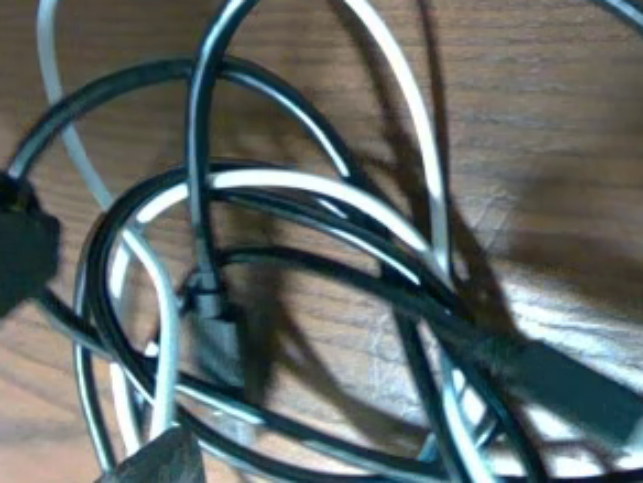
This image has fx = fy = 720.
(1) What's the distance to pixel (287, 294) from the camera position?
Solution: approximately 6.6 inches
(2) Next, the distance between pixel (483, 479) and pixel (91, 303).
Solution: approximately 3.6 inches
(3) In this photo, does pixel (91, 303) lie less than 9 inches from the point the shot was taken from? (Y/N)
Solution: Y
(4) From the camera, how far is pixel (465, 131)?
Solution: approximately 5.4 inches
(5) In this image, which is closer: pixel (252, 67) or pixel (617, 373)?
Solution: pixel (617, 373)
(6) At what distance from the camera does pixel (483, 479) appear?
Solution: approximately 5.1 inches
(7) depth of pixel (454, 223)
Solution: approximately 5.5 inches
